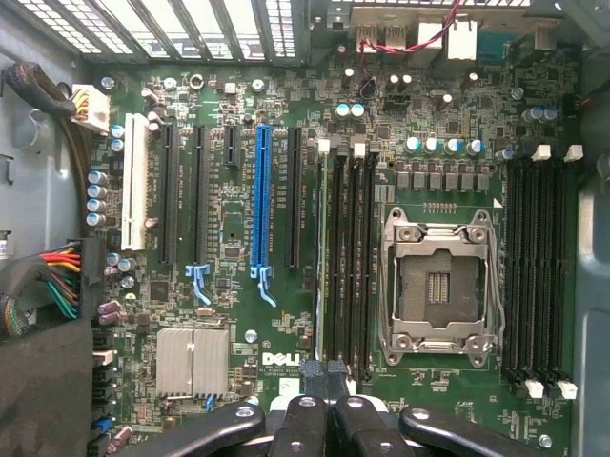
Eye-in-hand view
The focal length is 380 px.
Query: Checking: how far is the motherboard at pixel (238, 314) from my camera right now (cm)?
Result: 24.8 centimeters.
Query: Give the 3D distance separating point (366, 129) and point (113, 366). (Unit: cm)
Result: That's roughly 23.1 centimeters.
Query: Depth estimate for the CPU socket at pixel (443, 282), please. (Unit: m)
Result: Depth: 0.246 meters.
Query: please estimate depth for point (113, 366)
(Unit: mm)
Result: Roughly 249 millimeters.
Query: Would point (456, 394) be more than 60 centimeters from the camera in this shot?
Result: no
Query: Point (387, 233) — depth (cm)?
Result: Somewhere near 24.6 centimeters.
